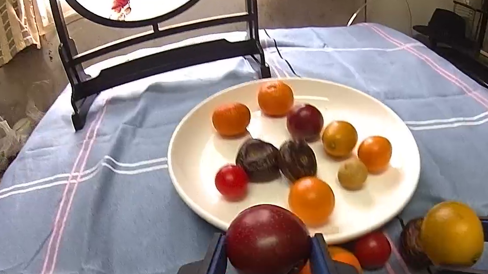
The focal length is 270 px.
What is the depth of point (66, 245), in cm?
21.4
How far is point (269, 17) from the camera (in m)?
1.042
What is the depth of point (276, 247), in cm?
10.4
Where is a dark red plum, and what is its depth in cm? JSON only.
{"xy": [267, 244], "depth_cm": 10.4}
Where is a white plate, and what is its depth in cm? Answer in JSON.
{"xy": [382, 118], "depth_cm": 30.3}
